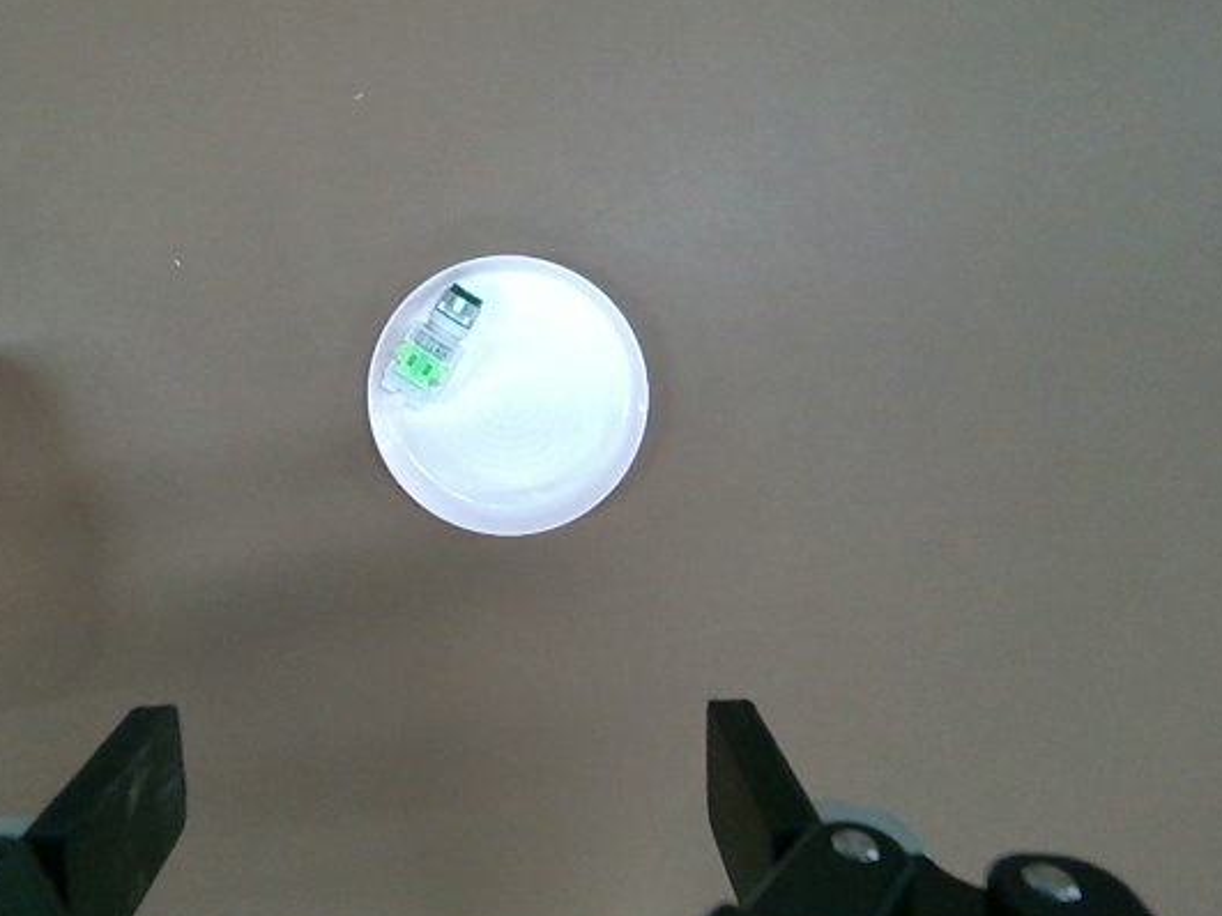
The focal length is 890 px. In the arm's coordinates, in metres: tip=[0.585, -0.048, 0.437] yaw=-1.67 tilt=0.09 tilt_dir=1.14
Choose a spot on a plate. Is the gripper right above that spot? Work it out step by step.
Plate: pixel (528, 438)
Going straight down, the gripper lands at: (540, 428)
Gap right in the picture ≈ -0.008 m
Gap up in the picture ≈ -0.007 m
Picture right, in the arm's axes = (cos(yaw), sin(yaw)) = (cos(-1.67), sin(-1.67)) = (-0.099, -0.995)
Picture up, in the arm's axes = (-sin(yaw), cos(yaw)) = (0.995, -0.099)
Move = gap right × picture right + gap up × picture up = -0.008 × (-0.099, -0.995) + (-0.007) × (0.995, -0.099) = (-0.006, 0.009) m
Goal = tip + move = (0.585, -0.048) + (-0.006, 0.009) = (0.579, -0.039) m
Distance to move = √((-0.006)² + 0.009²) = 0.011 m
Lined up (within 0.02 m)? 0.011 < 0.02, so yes
